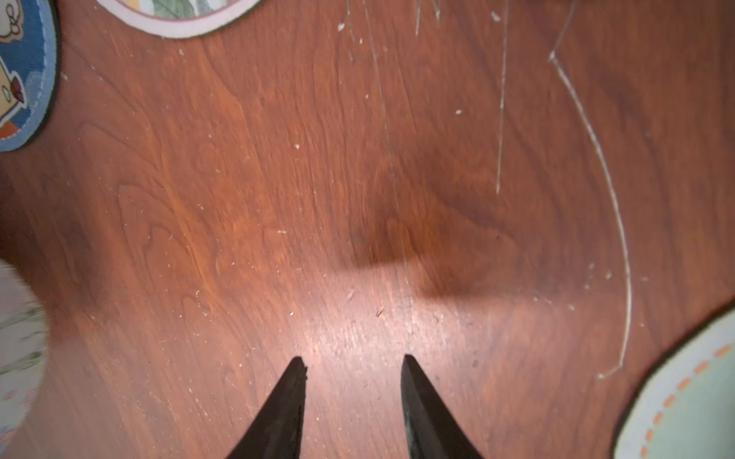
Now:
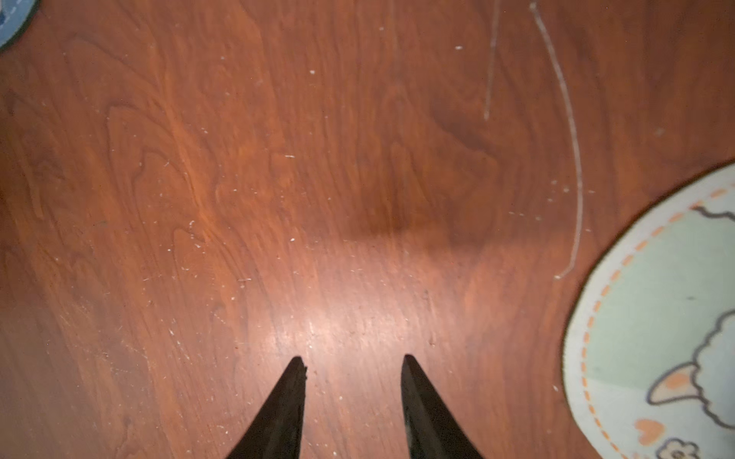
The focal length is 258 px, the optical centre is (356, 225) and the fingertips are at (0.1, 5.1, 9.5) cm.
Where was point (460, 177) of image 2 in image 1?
[469, 257]
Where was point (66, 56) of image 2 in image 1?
[80, 141]
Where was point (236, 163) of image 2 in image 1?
[232, 237]
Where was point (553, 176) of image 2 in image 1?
[589, 259]
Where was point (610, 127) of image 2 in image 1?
[669, 199]
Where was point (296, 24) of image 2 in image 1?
[276, 98]
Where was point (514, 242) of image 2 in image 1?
[541, 332]
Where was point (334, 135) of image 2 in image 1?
[325, 211]
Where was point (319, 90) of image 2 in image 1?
[305, 165]
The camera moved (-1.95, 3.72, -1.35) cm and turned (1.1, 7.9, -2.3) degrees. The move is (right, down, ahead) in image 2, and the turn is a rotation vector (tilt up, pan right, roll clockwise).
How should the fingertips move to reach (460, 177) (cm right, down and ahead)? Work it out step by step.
Same point in image 1: (469, 257)
Lens distortion: small
With the camera's turn undone = (469, 257) rotated by (-1.1, -7.9, 2.3) degrees = (428, 264)
Disparity in y = 264 - 177 = 87 px
Pixels from centre = 264 - 225 = 39 px
Depth = (focal length * move down - pixels from centre * move ahead) / disparity = (258 * 3.72 - 39 * (-1.35)) / 87 = (959.76 - (-52.65)) / 87 = 1012.41 / 87 = 11.6 cm
Right of the camera: about 4.7 cm
Down from the camera: about -2.0 cm
Offset = (right, down, depth) - fingertips = (4.7, -2.0, 11.6) - (0.1, 5.1, 9.5) = (4.6, -7.1, 2.1) cm
Between the fingers? no
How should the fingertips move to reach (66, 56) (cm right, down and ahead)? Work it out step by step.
Same point in image 1: (80, 141)
Lens distortion: small
With the camera's turn undone = (80, 141) rotated by (-1.1, -7.9, 2.3) degrees = (-3, 118)
Disparity in x = -3 - 66 = -69 px
Pixels from centre = -3 - 356 = -359 px
Depth = (focal length * move right - pixels from centre * move ahead) / disparity = (258 * (-1.95) - (-359) * (-1.35)) / (-69) = (-503.1 - 484.65) / (-69) = -987.75 / (-69) = 14.3 cm
Right of the camera: about -16.1 cm
Down from the camera: about -8.8 cm
Offset = (right, down, depth) - fingertips = (-16.1, -8.8, 14.3) - (0.1, 5.1, 9.5) = (-16.2, -13.9, 4.8) cm
Between the fingers? no
